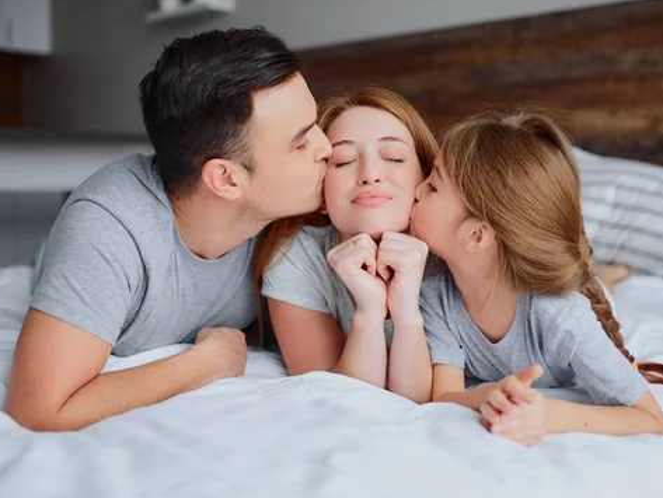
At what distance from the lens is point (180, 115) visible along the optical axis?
119 centimetres

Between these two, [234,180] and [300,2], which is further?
[300,2]

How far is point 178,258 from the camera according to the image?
1247mm

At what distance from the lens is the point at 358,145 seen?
1.24m

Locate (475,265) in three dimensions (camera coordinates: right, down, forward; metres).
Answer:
(0.23, 0.03, 1.11)

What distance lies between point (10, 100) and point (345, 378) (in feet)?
16.4

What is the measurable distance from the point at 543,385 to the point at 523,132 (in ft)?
1.31

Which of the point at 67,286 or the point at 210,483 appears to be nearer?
the point at 210,483

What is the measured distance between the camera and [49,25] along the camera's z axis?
4.96 metres

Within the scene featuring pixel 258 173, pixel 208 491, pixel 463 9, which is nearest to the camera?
pixel 208 491

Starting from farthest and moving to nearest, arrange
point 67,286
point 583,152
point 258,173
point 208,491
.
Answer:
1. point 583,152
2. point 258,173
3. point 67,286
4. point 208,491

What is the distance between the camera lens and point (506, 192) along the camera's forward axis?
1.04 m

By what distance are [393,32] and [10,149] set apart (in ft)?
5.37

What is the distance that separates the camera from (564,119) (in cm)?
230

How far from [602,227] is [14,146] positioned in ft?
7.38

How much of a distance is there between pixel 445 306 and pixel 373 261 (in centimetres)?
16

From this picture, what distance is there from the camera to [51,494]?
70cm

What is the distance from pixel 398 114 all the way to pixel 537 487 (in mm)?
754

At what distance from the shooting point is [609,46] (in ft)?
7.52

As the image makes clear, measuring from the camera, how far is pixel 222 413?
34.8 inches

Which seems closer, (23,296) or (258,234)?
(258,234)

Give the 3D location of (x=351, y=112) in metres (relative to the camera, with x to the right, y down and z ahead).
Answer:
(0.04, -0.25, 1.29)

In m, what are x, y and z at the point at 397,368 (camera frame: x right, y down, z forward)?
(0.10, 0.18, 1.08)
